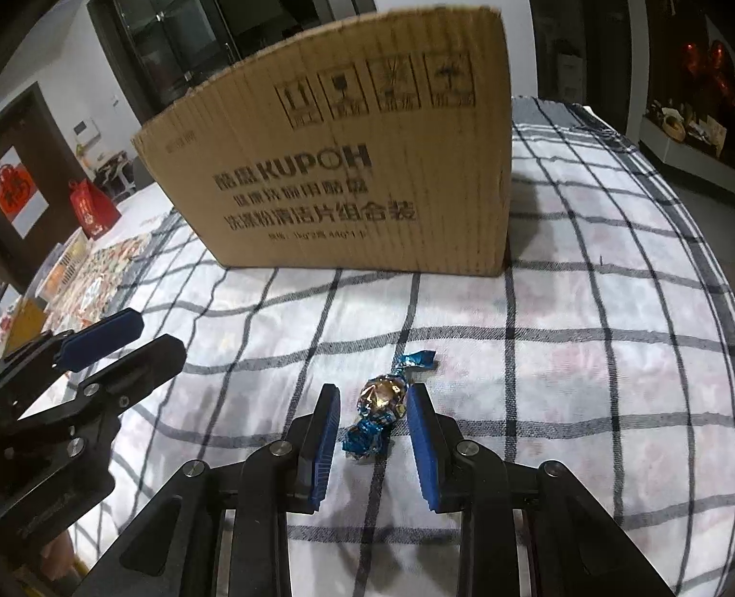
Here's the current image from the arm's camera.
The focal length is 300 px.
(1) Is the spot at pixel column 327, row 109 nearer to the point the photo was taken from than the spot at pixel column 277, row 213? Answer yes or no.
Solution: yes
(2) Work out how far the spot at pixel column 201, row 430 is from the camera's viewpoint. (Unit: cm)
Solution: around 15.8 centimetres
(3) whether the spot at pixel column 324, row 298 is farther from the viewer than the spot at pixel column 488, row 207
Answer yes or no.
Solution: yes
(4) So how far is the spot at pixel column 360, row 526 from the spot at pixel column 559, row 392 (cm)?
Solution: around 11.7 centimetres
(5) Where along the depth axis is the spot at pixel column 360, row 526, counting from the camera (cm)?
Solution: around 10.8 centimetres
